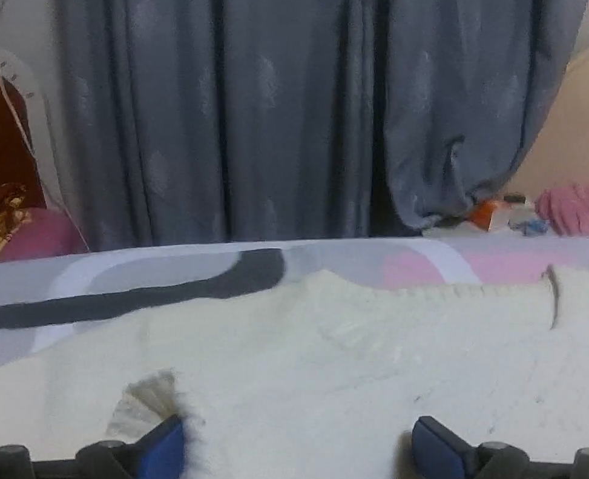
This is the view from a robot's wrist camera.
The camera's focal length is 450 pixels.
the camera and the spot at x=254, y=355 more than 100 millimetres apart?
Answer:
Yes.
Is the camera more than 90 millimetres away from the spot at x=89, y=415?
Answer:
Yes.
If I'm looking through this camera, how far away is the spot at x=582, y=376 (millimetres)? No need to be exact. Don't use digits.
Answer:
One hundred seventy-eight millimetres.
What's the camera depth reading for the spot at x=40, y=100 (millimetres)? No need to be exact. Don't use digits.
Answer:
Nine hundred ninety-eight millimetres.
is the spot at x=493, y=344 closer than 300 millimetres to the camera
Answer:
Yes.
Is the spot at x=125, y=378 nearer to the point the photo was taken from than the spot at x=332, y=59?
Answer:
Yes.
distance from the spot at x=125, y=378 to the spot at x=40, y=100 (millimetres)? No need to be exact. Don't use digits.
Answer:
One thousand ninety-five millimetres.
